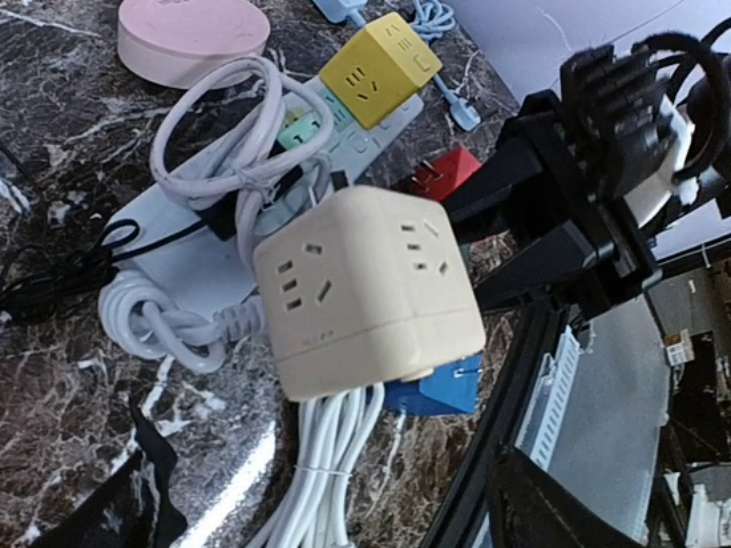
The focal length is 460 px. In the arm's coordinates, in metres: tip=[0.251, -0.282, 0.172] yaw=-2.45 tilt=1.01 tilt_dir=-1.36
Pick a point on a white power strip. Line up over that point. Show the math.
White power strip: at (197, 269)
Where the gripper would land: (159, 446)
Gap right in the picture: about 0.007 m
Gap up in the picture: about 0.093 m
Picture right, in the arm's axes = (cos(yaw), sin(yaw)) = (cos(-2.45), sin(-2.45)) = (-0.770, -0.638)
Picture up, in the arm's axes = (-sin(yaw), cos(yaw)) = (0.638, -0.770)
Move = gap right * picture right + gap up * picture up = 0.007 * (-0.770, -0.638) + 0.093 * (0.638, -0.770) = (0.054, -0.076) m
Target = tip + move = (0.251, -0.282) + (0.054, -0.076) = (0.305, -0.358) m
Length of the move = sqrt(0.054^2 + (-0.076)^2) = 0.093 m
Lined up before moving (within 0.02 m)? 0.093 >= 0.02, so no
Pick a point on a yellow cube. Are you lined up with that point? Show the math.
Yellow cube: at (386, 63)
Where the gripper would land: (159, 446)
Gap right in the picture: about 0.087 m
Gap up in the picture: about 0.227 m
Picture right, in the arm's axes = (cos(yaw), sin(yaw)) = (cos(-2.45), sin(-2.45)) = (-0.770, -0.638)
Picture up, in the arm's axes = (-sin(yaw), cos(yaw)) = (0.638, -0.770)
Move = gap right * picture right + gap up * picture up = 0.087 * (-0.770, -0.638) + 0.227 * (0.638, -0.770) = (0.078, -0.230) m
Target = tip + move = (0.251, -0.282) + (0.078, -0.230) = (0.329, -0.512) m
Length of the move = sqrt(0.078^2 + (-0.230)^2) = 0.243 m
Lined up (within 0.02 m)? 0.243 >= 0.02, so no
